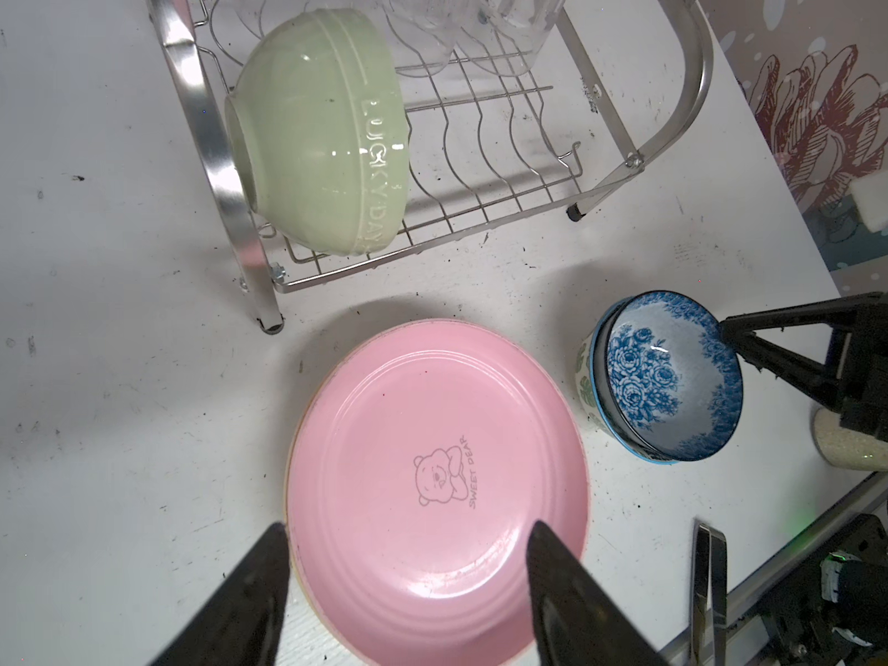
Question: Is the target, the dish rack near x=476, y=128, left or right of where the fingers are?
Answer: Right!

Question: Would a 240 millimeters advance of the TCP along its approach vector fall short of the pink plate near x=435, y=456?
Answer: nope

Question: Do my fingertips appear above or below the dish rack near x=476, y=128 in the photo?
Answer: The fingertips appear below the dish rack near x=476, y=128 in the photo.

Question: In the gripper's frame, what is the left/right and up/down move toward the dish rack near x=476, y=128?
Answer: To line the gripper up with the dish rack near x=476, y=128 in its own frame, it should move 74 millimeters right and 83 millimeters up.

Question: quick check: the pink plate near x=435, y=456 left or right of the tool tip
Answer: Easy: right.

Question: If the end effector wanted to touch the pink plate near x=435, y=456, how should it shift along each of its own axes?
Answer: Shift 23 millimeters right, 108 millimeters down and 135 millimeters forward.

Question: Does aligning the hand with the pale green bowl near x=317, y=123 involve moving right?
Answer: nope

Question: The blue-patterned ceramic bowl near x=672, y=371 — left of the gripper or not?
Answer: nope

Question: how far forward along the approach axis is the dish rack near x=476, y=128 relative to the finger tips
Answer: 349 millimeters along the approach axis.

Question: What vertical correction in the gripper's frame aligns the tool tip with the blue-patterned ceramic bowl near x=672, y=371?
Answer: Go 86 millimeters down.

